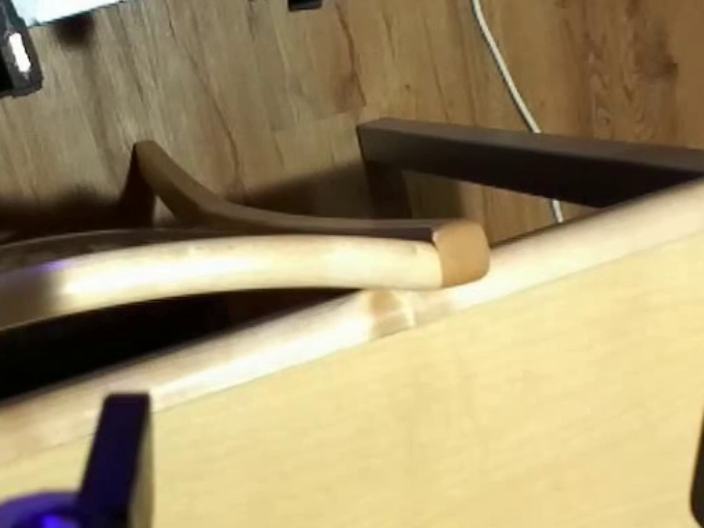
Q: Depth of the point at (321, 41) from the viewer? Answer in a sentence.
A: Relative to the camera, the point at (321, 41) sits at a depth of 135.7cm.
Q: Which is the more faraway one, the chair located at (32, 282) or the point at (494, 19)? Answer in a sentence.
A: Between the chair located at (32, 282) and the point at (494, 19), the greater distance from the camera belongs to the point at (494, 19).
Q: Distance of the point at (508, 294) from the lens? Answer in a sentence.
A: Along the camera's viewing axis, the point at (508, 294) is 65.9cm out.
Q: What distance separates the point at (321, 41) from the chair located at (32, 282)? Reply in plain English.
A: Straight-line distance, the point at (321, 41) to the chair located at (32, 282): 98.1cm.
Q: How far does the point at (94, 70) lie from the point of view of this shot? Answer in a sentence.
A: The point at (94, 70) lies at roughly 124.1cm from the camera.
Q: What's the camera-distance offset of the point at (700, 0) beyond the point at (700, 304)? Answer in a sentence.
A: How much farther the point at (700, 0) is than the point at (700, 304) from the camera: 89.2cm.
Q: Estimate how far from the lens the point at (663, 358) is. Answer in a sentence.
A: In camera coordinates, the point at (663, 358) has a depth of 71.1cm.
